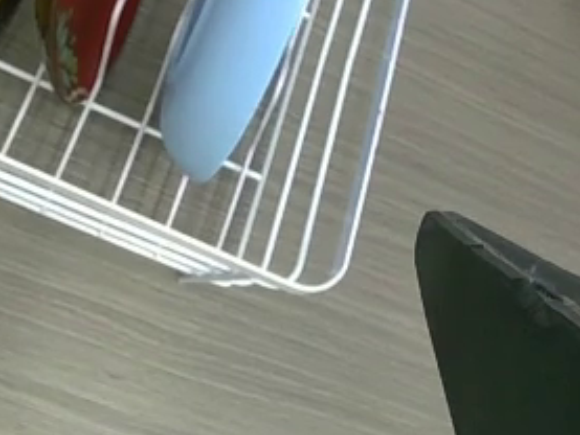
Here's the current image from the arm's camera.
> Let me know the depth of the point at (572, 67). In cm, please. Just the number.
60.0
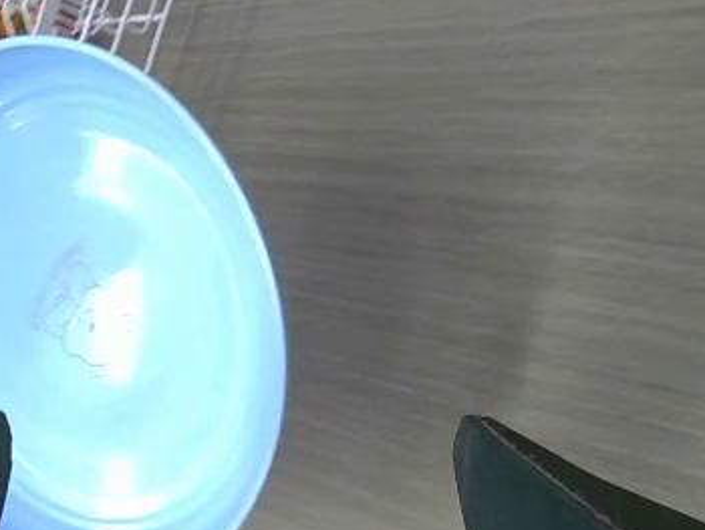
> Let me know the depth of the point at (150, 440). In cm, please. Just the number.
26.3
